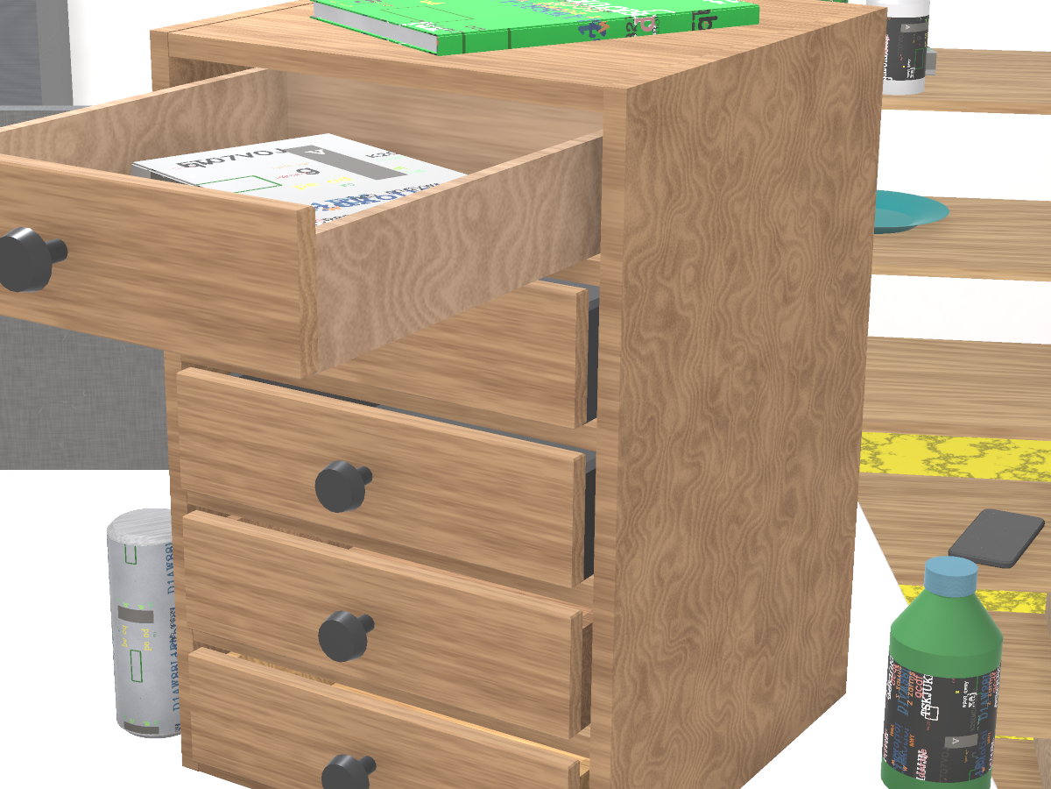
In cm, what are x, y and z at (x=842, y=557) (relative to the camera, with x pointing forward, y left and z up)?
(138.3, -19.7, -10.1)

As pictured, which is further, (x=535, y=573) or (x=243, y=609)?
(x=243, y=609)

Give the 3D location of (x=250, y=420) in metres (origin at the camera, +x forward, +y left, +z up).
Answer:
(1.211, 0.149, -0.014)

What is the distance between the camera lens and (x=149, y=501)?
1.74 m

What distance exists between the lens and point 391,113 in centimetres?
122.1

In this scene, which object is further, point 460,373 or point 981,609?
point 981,609

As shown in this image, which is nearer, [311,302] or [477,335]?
[311,302]

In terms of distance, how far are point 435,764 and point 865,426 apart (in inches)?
49.17

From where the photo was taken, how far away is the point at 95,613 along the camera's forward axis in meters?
1.54

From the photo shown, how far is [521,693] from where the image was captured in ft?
3.81

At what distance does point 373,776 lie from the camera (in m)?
1.23

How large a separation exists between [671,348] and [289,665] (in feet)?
0.99

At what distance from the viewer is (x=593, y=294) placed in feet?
4.34

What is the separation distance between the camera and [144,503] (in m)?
1.74

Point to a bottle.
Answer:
(942, 685)

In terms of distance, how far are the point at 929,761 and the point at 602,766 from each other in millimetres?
232

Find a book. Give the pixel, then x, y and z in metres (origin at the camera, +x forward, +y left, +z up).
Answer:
[525,20], at (1.168, 0.000, 0.196)

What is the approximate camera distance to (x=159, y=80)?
1.20 m

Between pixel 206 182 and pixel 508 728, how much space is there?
33.1 centimetres
